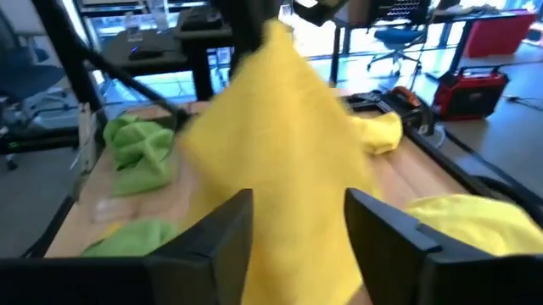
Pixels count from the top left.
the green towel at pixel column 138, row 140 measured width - 12.4 cm
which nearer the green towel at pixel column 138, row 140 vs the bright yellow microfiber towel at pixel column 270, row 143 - the bright yellow microfiber towel
